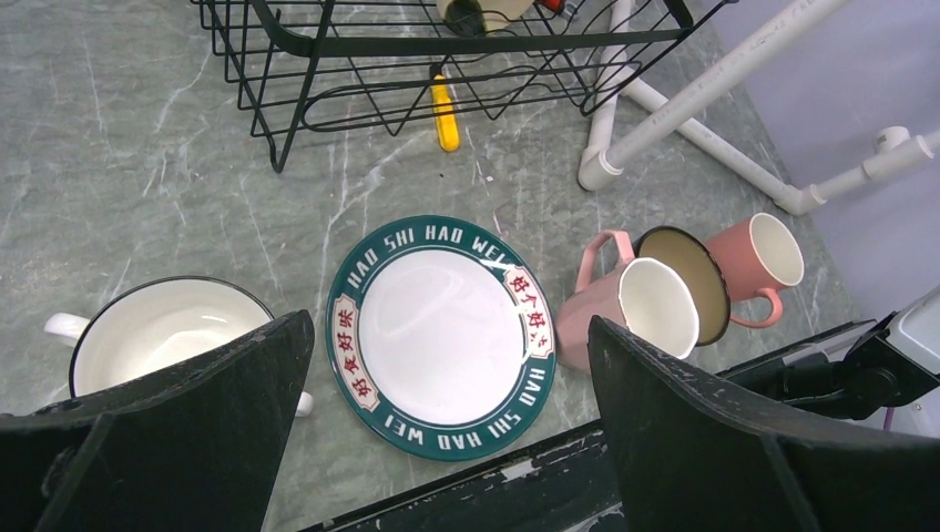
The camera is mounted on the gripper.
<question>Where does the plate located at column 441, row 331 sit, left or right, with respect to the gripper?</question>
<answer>left</answer>
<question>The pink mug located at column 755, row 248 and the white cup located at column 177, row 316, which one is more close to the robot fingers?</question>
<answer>the white cup</answer>
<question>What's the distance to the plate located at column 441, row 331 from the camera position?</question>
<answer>0.400 m</answer>
